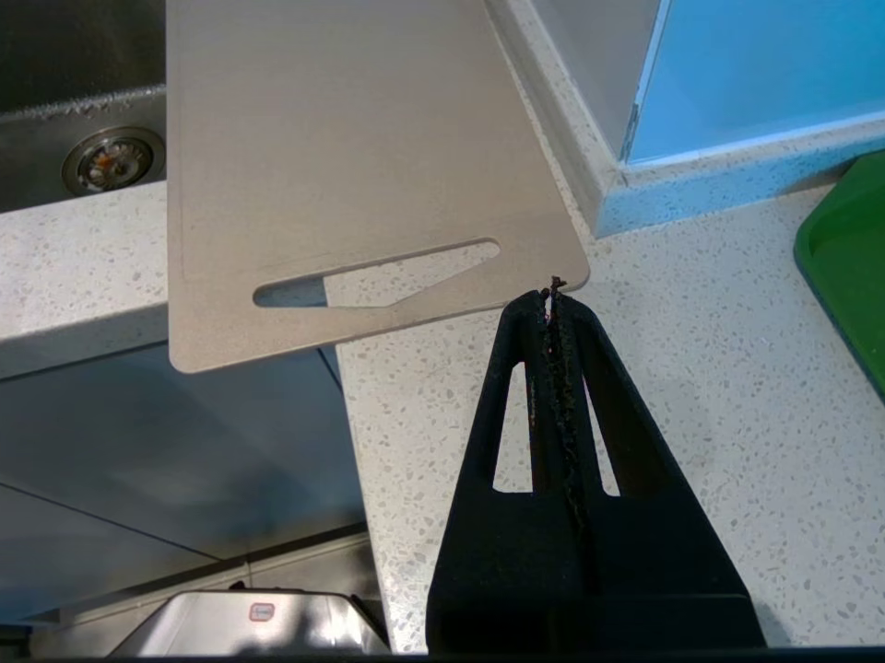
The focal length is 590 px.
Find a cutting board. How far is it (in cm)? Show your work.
Location: (359, 159)
Edge pixels: (168, 186), (553, 182)
Apparent size = sqrt((553 - 168)^2 + (186 - 182)^2) = 385 px
Physical size: about 27.4 cm
Distance from the camera = focal length * physical size / apparent size = 590 * 27.4 / 385 = 42.0 cm
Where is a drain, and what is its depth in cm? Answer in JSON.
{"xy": [116, 155], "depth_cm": 75.9}
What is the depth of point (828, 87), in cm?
34.6
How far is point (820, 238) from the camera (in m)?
0.385
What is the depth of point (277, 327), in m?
0.372
